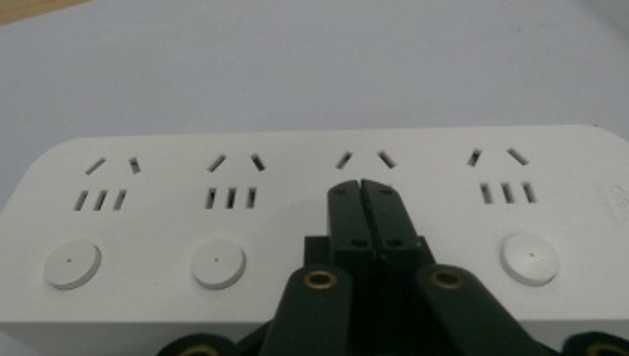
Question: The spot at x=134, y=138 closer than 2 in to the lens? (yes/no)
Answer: no

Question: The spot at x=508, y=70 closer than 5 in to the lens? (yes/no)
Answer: no

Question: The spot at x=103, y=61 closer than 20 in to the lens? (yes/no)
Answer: yes

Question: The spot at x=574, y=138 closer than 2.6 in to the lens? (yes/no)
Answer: no

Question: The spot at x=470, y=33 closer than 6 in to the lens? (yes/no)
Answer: no

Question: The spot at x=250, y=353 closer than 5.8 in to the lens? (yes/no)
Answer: yes

